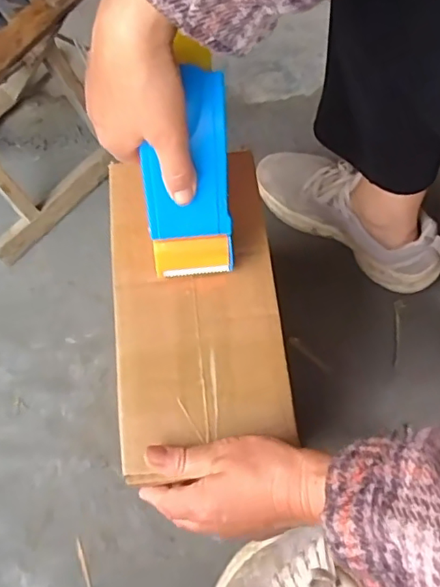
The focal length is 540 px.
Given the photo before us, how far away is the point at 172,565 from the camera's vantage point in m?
0.578

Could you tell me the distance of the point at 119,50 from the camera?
0.293 meters

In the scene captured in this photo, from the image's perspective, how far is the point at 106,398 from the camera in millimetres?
644

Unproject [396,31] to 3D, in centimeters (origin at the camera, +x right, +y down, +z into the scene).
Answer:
(11.9, -17.8, 35.7)

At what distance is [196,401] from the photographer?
41.1 cm

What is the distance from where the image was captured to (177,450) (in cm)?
38.5

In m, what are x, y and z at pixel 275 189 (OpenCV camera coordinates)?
(0.071, -0.134, 0.681)

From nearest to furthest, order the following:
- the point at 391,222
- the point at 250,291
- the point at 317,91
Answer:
the point at 250,291 < the point at 391,222 < the point at 317,91

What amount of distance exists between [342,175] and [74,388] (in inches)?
15.71

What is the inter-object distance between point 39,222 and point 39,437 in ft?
0.851

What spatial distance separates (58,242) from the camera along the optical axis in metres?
0.694

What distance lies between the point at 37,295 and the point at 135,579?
1.109 feet

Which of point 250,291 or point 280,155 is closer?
point 250,291

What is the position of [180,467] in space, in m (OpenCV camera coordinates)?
(-0.027, 0.117, 0.380)

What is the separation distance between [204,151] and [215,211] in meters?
0.046

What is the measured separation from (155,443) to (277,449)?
0.296ft

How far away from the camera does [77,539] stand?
23.02 inches

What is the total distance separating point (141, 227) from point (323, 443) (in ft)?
1.033

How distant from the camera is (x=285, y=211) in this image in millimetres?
687

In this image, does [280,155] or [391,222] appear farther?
[280,155]

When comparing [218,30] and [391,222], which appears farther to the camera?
[391,222]

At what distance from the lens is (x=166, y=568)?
1.894ft

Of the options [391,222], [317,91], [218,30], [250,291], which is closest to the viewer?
[218,30]
